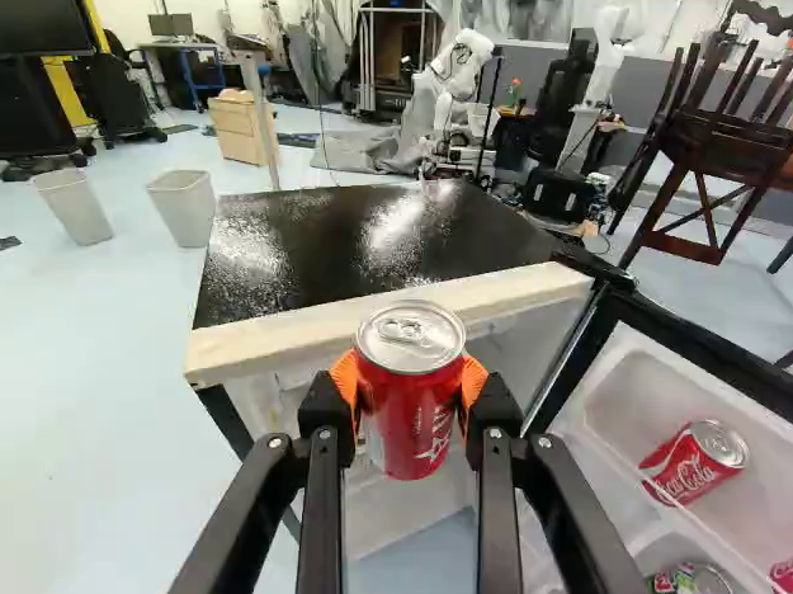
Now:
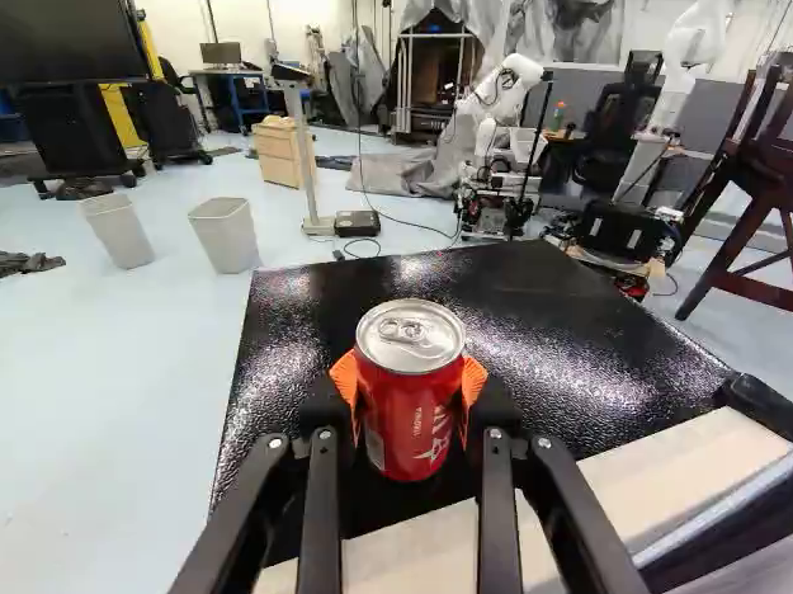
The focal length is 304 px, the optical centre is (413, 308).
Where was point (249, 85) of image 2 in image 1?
[203, 59]
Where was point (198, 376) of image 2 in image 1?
[168, 339]
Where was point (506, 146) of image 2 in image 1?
[465, 122]
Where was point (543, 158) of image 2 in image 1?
[499, 133]
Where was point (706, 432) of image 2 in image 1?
[532, 272]
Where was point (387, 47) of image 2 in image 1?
[349, 21]
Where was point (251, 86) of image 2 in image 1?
[206, 61]
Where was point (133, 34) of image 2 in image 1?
[77, 4]
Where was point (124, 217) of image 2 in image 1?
[80, 192]
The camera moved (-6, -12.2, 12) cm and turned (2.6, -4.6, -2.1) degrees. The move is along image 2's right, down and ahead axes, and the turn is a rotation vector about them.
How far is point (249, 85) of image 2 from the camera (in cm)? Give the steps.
In image 1: (203, 59)
Lens distortion: small
Corrected for the turn = (203, 59) rotated by (-2.6, 4.6, 2.1) degrees = (252, 86)
Shift in x = 252 − 249 = 3 px, too small to triangulate
Depth by eye ≈ 528.5 cm
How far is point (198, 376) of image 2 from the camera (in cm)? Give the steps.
In image 1: (168, 339)
Lens distortion: small
Corrected for the turn = (168, 339) rotated by (-2.6, 4.6, 2.1) degrees = (204, 343)
Shift in y = 343 − 376 = -33 px
Pixels from centre = 343 − 308 = 35 px
Depth = (focal length × move down − pixels from centre × move ahead) / shift = (304 × (-12.2) − 35 × 12) / (-33) = (-3708.8 − 420) / (-33) = -4128.8 / (-33) = 125.1 cm
